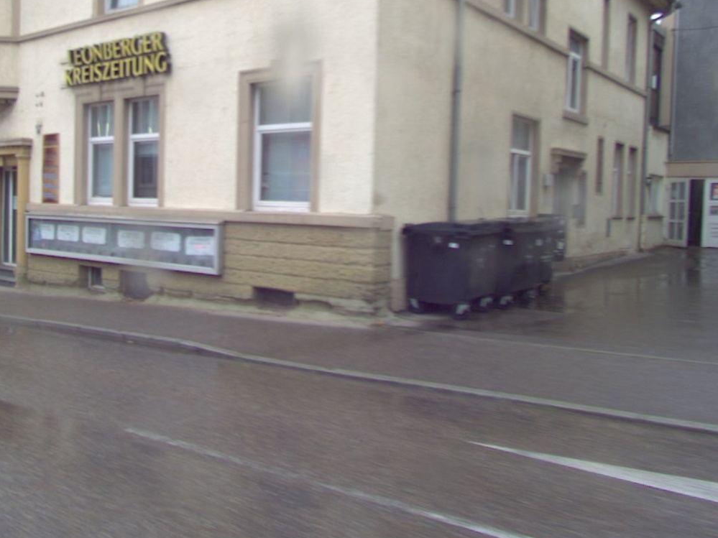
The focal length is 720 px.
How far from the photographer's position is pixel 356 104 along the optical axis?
9.81 metres

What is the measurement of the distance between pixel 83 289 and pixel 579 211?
36.2 ft

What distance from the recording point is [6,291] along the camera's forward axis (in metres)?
13.8

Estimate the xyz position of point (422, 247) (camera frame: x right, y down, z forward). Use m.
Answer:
(0.85, -0.30, 10.41)

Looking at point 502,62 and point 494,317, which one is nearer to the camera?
point 494,317

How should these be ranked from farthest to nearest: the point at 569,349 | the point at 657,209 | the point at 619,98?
1. the point at 657,209
2. the point at 619,98
3. the point at 569,349

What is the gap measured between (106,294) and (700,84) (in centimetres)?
1993

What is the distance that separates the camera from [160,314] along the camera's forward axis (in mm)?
10767

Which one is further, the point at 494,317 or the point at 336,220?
the point at 494,317

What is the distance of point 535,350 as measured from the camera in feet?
27.3

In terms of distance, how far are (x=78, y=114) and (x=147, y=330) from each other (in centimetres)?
592

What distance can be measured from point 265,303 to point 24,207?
21.4 ft

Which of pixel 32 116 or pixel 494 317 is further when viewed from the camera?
pixel 32 116

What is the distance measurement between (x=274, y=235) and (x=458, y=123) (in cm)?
343

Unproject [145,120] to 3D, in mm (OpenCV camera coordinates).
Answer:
(-3898, -2657, 12658)

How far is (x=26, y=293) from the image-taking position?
1361cm

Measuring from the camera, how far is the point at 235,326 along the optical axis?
9643 millimetres

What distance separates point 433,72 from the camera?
1098 cm

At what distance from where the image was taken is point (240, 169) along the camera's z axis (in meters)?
11.0

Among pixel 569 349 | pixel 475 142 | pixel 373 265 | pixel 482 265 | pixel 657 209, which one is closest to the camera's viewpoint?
pixel 569 349

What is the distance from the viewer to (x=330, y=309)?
10.3m

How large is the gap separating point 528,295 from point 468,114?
297 centimetres

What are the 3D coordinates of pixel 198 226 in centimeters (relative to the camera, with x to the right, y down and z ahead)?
(-260, -66, 1143)
